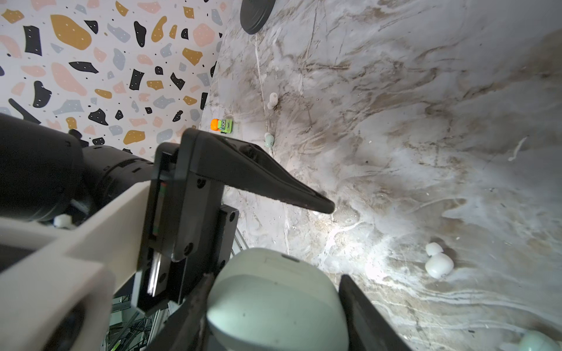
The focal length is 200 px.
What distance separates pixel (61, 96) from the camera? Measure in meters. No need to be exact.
0.49 meters
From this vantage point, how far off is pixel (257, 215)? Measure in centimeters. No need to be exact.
37 centimeters
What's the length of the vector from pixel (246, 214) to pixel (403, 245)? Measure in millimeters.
275 millimeters
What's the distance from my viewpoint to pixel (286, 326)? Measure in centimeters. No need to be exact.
7 centimeters
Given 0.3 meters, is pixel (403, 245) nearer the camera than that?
yes
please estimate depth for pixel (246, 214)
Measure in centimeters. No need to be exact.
40 centimeters
